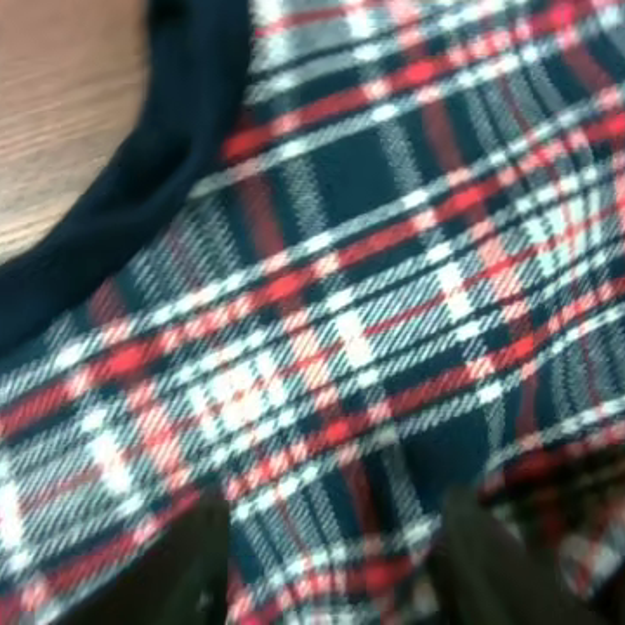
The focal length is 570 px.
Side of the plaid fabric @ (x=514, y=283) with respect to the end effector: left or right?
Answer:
right
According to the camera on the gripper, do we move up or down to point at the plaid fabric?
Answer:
up
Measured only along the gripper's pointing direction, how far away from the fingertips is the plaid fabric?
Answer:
~6.3 centimeters
